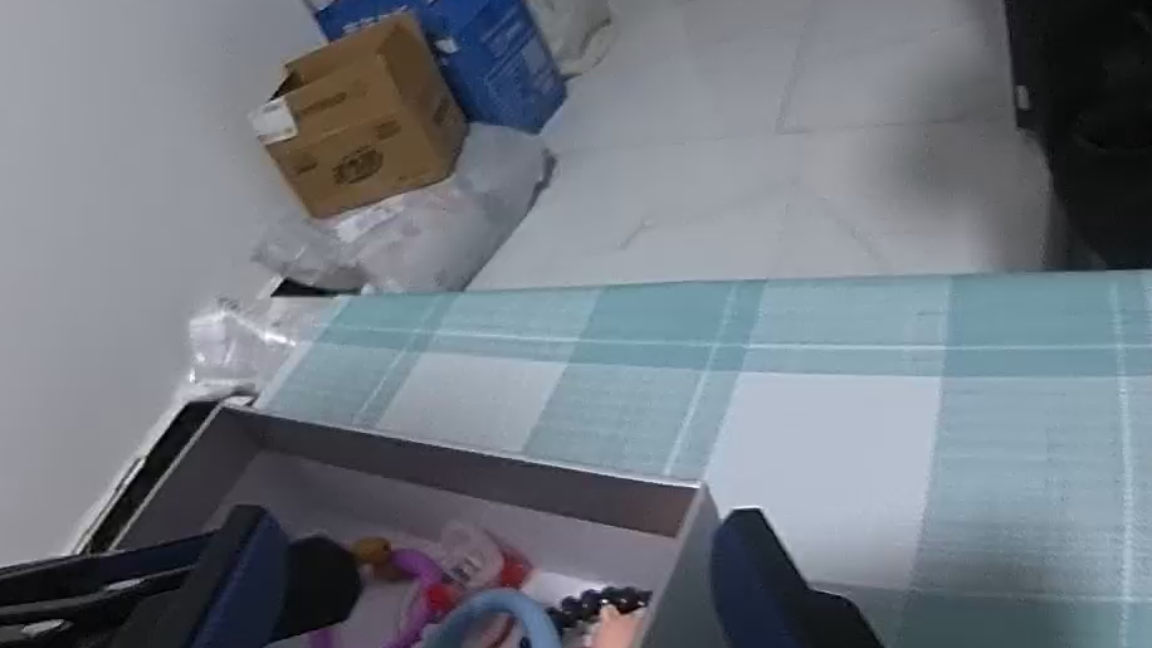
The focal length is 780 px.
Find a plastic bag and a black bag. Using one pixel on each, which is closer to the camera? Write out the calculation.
Plastic bag: pixel (429, 239), depth ≈ 109.6 cm
Black bag: pixel (1142, 125), depth ≈ 27.2 cm
Depths: 27.2 < 109.6
Closer: black bag
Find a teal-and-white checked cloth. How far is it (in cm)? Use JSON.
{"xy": [1064, 488], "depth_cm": 16.6}
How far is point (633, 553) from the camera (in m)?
0.190
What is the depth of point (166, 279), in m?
1.109
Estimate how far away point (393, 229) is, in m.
1.118
